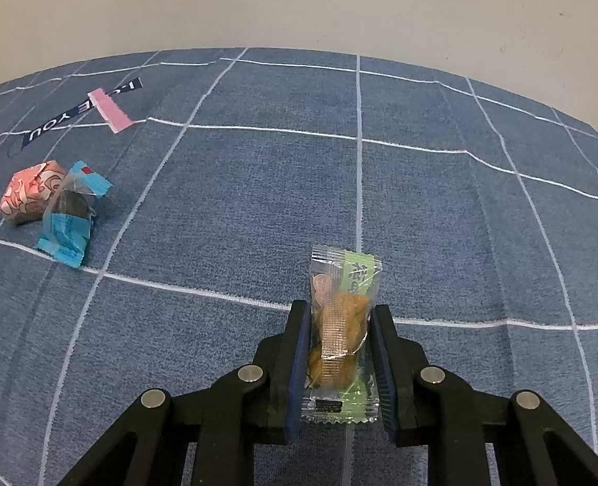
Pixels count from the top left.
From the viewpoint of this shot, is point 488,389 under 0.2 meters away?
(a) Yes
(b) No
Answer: a
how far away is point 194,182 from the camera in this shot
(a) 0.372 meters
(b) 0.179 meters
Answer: b
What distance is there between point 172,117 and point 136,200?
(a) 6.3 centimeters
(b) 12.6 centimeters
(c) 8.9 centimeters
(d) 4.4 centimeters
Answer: c
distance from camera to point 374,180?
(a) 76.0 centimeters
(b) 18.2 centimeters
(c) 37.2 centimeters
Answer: b
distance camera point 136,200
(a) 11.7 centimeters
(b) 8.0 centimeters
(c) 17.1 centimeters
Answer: c
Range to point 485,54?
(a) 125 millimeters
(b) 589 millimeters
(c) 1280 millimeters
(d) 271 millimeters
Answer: d
